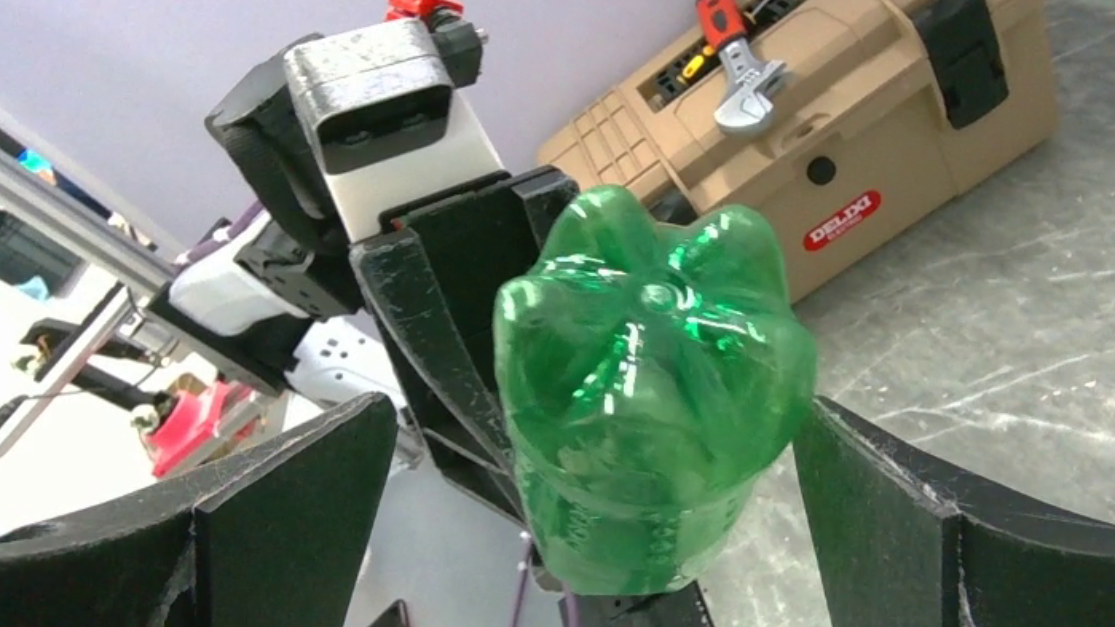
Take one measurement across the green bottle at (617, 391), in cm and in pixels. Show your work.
True size ≈ 5.8 cm
Edges: (506, 413), (815, 354)
Size in the image = sqrt((815 - 506)^2 + (413 - 354)^2) = 315 px
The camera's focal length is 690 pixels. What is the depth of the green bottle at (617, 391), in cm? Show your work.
Distance = focal length * true size / size in the image = 690 * 5.8 / 315 = 12.7 cm
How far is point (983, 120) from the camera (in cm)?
58.4
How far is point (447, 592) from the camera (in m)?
0.712
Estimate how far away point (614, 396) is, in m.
0.119
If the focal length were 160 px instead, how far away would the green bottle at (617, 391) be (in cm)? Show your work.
Distance = focal length * true size / size in the image = 160 * 5.8 / 315 = 2.9 cm
